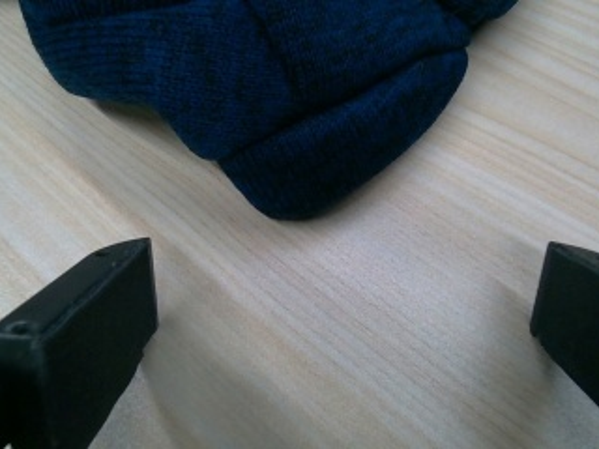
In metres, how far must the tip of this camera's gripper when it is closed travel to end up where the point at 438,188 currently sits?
0.035

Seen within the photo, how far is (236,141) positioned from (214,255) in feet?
0.103

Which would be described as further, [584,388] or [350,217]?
[350,217]

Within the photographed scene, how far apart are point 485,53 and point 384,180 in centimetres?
6.6

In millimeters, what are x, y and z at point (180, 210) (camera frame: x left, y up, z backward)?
(34, 4, -116)

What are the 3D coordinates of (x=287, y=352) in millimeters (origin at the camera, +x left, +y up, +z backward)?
(3, -31, -97)

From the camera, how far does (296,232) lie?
11.1 cm

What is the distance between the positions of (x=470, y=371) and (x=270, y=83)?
0.086 metres

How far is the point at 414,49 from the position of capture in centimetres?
11.7

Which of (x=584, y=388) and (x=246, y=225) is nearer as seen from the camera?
(x=584, y=388)

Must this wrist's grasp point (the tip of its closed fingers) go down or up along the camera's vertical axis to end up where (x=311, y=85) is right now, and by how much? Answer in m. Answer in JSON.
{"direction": "up", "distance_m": 0.043}

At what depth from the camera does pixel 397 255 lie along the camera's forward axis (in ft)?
0.354

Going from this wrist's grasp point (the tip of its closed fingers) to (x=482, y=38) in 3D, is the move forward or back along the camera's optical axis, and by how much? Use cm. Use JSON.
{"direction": "forward", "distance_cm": 3.3}

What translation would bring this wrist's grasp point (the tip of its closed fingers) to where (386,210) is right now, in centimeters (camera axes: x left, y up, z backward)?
(-1.5, 1.0, -0.2)

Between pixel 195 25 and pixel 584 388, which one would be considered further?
pixel 195 25

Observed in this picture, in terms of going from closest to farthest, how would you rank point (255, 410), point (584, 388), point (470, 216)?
point (584, 388) → point (255, 410) → point (470, 216)

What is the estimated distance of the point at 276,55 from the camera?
0.102 meters

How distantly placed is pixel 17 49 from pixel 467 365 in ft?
0.591

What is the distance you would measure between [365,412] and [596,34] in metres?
0.154

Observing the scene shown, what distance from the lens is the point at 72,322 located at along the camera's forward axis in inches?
2.29

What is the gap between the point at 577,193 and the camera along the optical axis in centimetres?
11.5

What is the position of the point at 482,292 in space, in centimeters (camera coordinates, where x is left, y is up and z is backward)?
(-4.6, -1.7, -10.3)

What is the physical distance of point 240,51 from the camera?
0.103 meters

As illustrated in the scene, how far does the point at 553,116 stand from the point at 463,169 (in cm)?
3.8

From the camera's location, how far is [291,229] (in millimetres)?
112

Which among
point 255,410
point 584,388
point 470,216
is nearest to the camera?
point 584,388

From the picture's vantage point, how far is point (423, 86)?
0.118 meters
